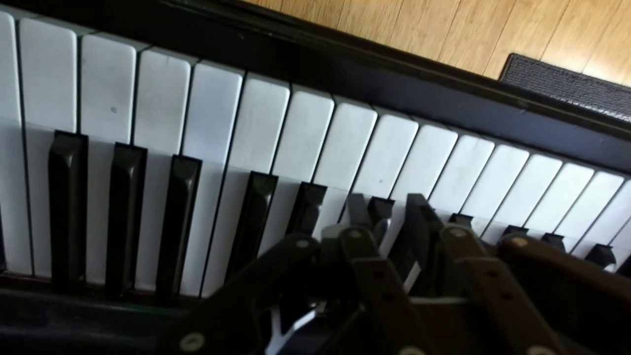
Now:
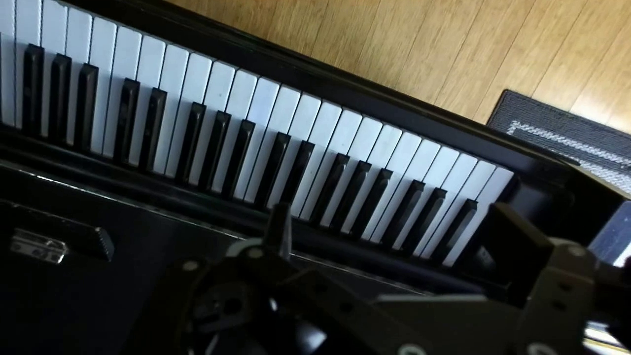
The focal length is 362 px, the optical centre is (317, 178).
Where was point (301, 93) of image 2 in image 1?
[292, 89]
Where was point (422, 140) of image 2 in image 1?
[530, 156]
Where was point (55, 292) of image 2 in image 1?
out of view
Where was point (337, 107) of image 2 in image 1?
[367, 110]
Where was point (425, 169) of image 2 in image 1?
[531, 205]
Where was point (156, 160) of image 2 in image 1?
[8, 252]
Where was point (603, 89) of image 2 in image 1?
[619, 44]
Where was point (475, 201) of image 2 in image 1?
[608, 246]
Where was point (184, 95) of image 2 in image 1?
[32, 119]
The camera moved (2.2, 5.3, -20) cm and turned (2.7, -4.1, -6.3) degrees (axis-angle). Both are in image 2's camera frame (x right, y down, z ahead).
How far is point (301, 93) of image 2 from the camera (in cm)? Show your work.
In image 1: (292, 89)
Lens distortion: small
Corrected for the turn = (292, 89) rotated by (-2.7, 4.1, 6.3) degrees = (327, 106)
Shift in x = 327 - 301 = 26 px
Pixels from centre = 327 - 317 = 10 px
Depth = (focal length * move right - pixels from centre * move ahead) / shift = (362 * 2.2 - 10 * (-20)) / 26 = (796.4 - (-200)) / 26 = 996.4 / 26 = 38.3 cm
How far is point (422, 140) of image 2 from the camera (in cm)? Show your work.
In image 1: (530, 156)
Lens distortion: small
Corrected for the turn = (530, 156) rotated by (-2.7, 4.1, 6.3) degrees = (567, 198)
Shift in x = 567 - 422 = 145 px
Pixels from centre = 567 - 317 = 250 px
Depth = (focal length * move right - pixels from centre * move ahead) / shift = (362 * 2.2 - 250 * (-20)) / 145 = (796.4 - (-5000)) / 145 = 5796.4 / 145 = 40.0 cm
